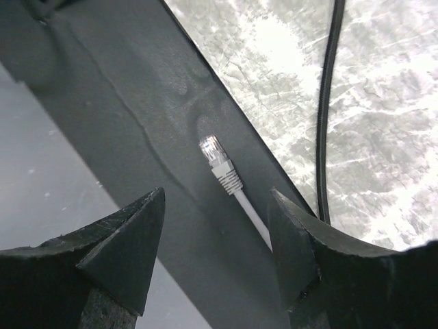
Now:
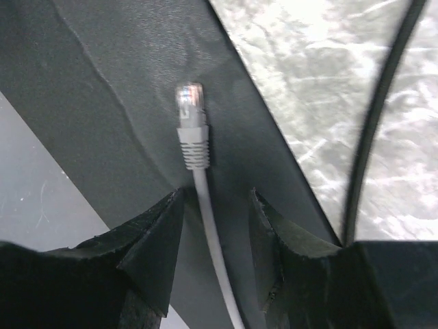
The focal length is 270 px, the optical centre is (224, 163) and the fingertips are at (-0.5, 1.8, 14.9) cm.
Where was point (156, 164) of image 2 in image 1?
[168, 168]
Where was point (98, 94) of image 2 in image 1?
[125, 120]
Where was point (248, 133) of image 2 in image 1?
[235, 137]
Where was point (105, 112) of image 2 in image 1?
[130, 132]
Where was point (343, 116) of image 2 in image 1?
[302, 118]
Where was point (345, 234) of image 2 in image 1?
[320, 211]
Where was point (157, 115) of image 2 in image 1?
[168, 131]
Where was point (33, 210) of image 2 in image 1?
[72, 217]
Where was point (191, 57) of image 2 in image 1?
[189, 88]
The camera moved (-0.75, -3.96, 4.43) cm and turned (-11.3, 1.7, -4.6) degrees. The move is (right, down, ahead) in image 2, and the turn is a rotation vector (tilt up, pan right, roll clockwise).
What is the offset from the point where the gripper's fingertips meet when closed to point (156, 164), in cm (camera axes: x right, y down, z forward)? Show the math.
Same point in image 1: (168, 168)
Lens distortion: small
Corrected for the turn = (168, 168) rotated by (11.3, -1.7, 4.6) degrees = (160, 109)
Disparity in y = 109 - 164 = -55 px
Pixels from centre = 109 - 163 = -54 px
Depth = (focal length * move down - pixels from centre * move ahead) / disparity = (270 * (-3.96) - (-54) * 4.43) / (-55) = (-1069.2 - (-239.22)) / (-55) = -829.98 / (-55) = 15.1 cm
Right of the camera = (x - centre x) * depth / focal length = (156 - 224) * 15.1 / 270 = -3.8 cm
Down from the camera = (y - centre y) * depth / focal length = (164 - 163) * 15.1 / 270 = 0.1 cm
Offset = (right, down, depth) - fingertips = (-3.8, 0.1, 15.1) - (-0.5, 1.8, 14.9) = (-3.3, -1.7, 0.2) cm
Between the fingers? maybe
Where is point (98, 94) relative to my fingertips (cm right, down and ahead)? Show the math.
Same point in image 1: (125, 120)
Lens distortion: small
Corrected for the turn = (125, 120) rotated by (11.3, -1.7, 4.6) degrees = (116, 53)
Disparity in y = 53 - 94 = -41 px
Pixels from centre = 53 - 163 = -110 px
Depth = (focal length * move down - pixels from centre * move ahead) / disparity = (270 * (-3.96) - (-110) * 4.43) / (-41) = (-1069.2 - (-487.3)) / (-41) = -581.9 / (-41) = 14.2 cm
Right of the camera = (x - centre x) * depth / focal length = (98 - 224) * 14.2 / 270 = -6.6 cm
Down from the camera = (y - centre y) * depth / focal length = (94 - 163) * 14.2 / 270 = -3.6 cm
Offset = (right, down, depth) - fingertips = (-6.6, -3.6, 14.2) - (-0.5, 1.8, 14.9) = (-6.1, -5.4, -0.7) cm
Between the fingers? no
